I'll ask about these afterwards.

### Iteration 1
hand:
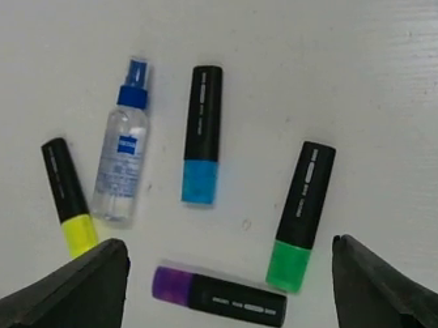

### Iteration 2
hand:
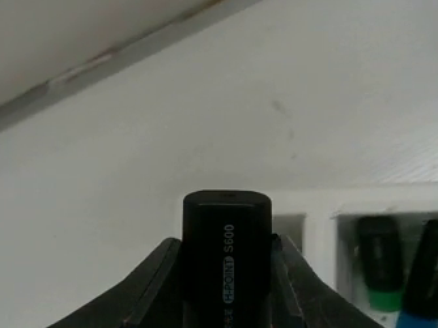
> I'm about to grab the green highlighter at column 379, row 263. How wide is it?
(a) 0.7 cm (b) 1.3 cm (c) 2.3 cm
(c)
